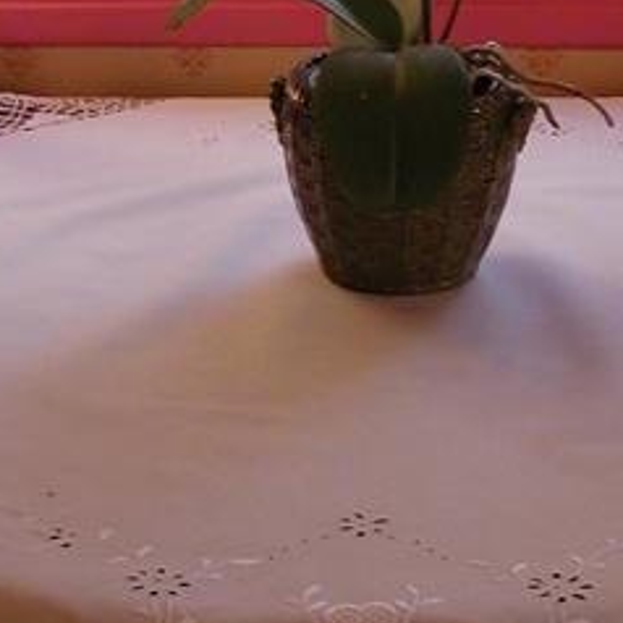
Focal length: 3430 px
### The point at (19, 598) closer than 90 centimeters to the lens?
no

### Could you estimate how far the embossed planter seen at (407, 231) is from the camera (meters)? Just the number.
2.291

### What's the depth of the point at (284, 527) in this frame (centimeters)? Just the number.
202.0

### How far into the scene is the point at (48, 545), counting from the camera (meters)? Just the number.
2.000

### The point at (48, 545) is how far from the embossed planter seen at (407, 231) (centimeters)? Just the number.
39.9

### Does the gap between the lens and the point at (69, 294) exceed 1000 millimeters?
yes

